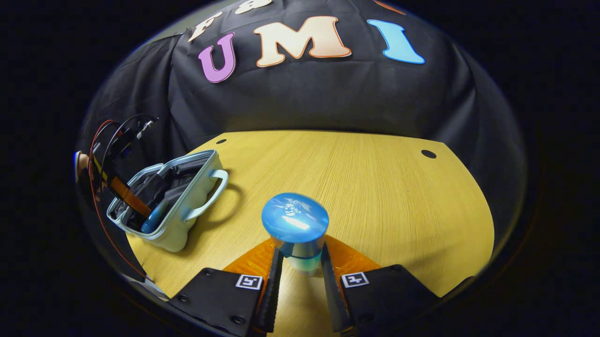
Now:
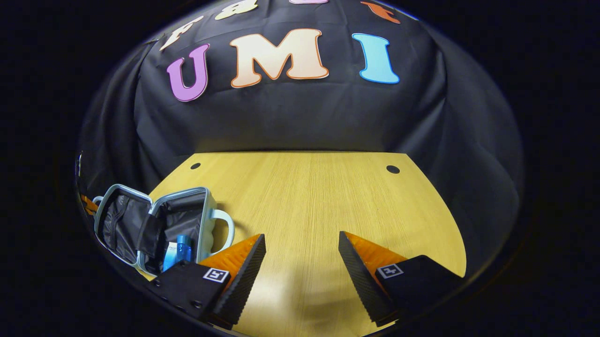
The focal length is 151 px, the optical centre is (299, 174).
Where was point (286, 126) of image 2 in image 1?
[312, 103]
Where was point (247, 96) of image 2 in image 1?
[272, 74]
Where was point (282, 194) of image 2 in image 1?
[296, 165]
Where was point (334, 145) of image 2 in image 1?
[363, 125]
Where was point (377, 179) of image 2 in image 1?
[409, 161]
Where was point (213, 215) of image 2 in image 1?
[214, 174]
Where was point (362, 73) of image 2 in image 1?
[385, 52]
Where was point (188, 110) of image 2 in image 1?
[218, 90]
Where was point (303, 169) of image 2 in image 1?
[327, 145]
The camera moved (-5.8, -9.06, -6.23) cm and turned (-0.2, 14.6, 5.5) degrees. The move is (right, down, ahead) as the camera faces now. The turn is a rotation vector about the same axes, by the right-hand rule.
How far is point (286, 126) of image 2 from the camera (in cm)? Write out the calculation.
Same point in image 1: (312, 103)
Lens distortion: too large to triangulate
Depth by eye ~ 56.3 cm
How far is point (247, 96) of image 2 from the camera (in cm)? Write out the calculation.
Same point in image 1: (272, 74)
Lens distortion: too large to triangulate
Depth by eye ~ 48.0 cm
